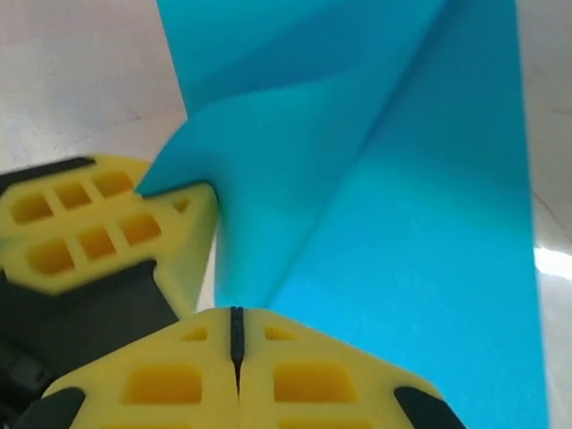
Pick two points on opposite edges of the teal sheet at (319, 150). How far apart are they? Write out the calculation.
Actual size ≈ 9.0 cm
Edges: (156, 162), (523, 137)
Apparent size = √((523 − 156)² + (162 − 137)²) = 368 px
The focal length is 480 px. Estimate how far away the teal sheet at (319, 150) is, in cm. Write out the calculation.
Distance from the camera = focal length × actual size / apparent size = 480 × 9.0 / 368 = 11.7 cm
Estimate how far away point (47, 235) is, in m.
0.12
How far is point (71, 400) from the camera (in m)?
0.06
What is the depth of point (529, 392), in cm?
10.9
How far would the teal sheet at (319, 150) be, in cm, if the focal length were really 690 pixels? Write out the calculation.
Distance from the camera = focal length × actual size / apparent size = 690 × 9.0 / 368 = 16.9 cm
